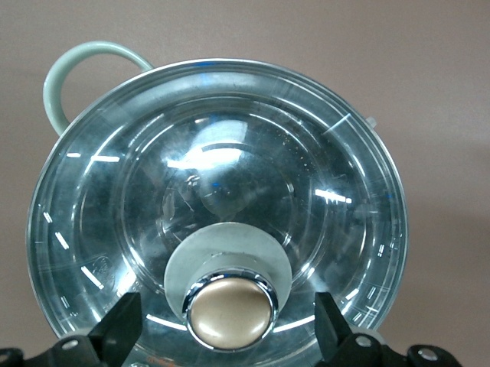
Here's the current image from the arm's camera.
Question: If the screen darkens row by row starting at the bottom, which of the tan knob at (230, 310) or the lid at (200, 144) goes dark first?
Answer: the tan knob

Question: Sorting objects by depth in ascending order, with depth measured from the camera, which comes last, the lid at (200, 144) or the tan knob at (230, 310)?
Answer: the lid

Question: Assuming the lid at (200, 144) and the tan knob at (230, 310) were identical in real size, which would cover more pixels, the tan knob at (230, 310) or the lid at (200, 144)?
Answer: the tan knob

